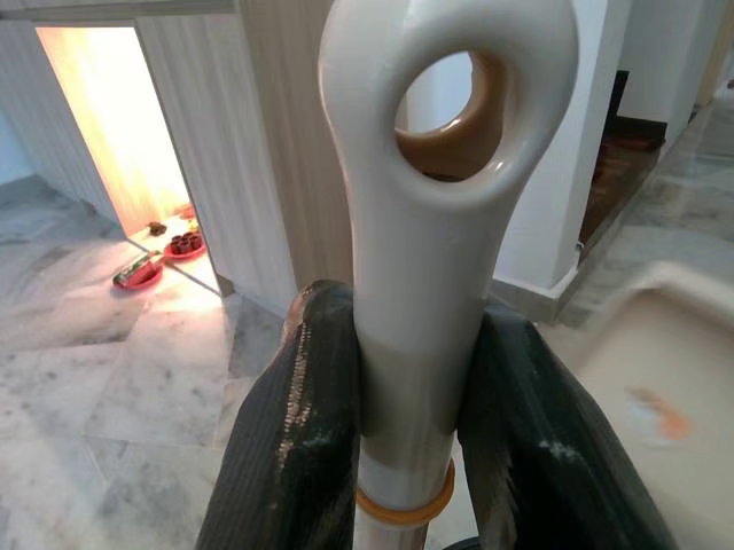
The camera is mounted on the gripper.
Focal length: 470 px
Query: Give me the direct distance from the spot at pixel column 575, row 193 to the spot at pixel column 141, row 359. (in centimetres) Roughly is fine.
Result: 112 cm
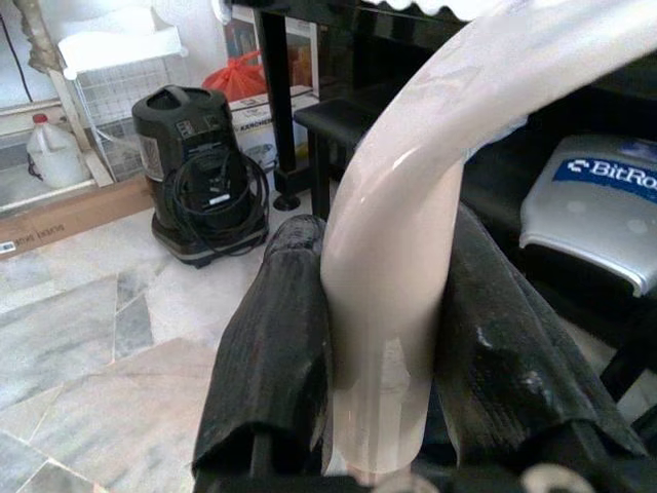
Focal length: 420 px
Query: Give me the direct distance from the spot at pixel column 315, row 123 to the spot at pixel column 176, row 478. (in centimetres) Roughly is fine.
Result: 69 cm
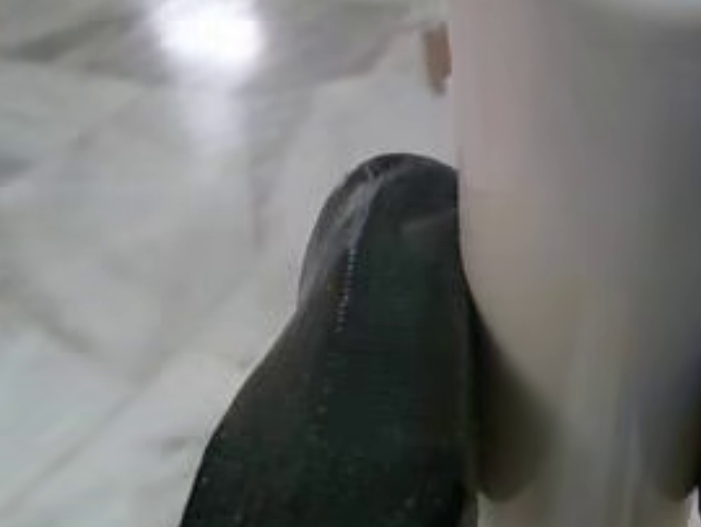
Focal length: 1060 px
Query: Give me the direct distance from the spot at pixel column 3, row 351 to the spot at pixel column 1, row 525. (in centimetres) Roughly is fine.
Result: 21 cm
